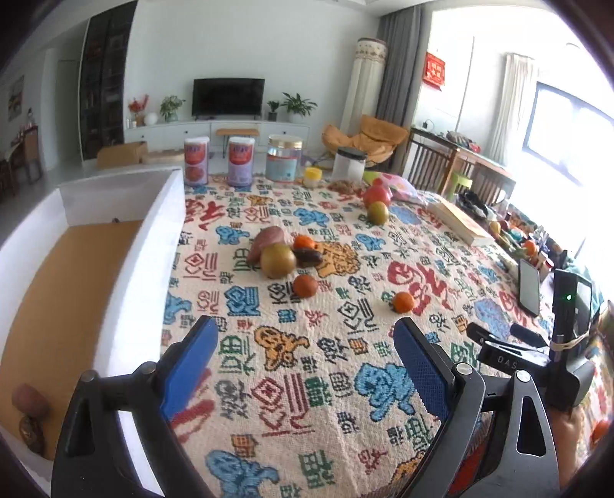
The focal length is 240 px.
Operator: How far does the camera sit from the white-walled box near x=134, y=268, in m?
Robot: About 0.169 meters.
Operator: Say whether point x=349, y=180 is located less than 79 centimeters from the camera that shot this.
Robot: Yes.
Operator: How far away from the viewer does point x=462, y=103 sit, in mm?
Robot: About 2005 millimeters.
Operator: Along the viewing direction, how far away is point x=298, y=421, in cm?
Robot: About 18.0 centimeters.
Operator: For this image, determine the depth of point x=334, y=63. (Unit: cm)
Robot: About 223.7 centimeters.
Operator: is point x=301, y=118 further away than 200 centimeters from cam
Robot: Yes.
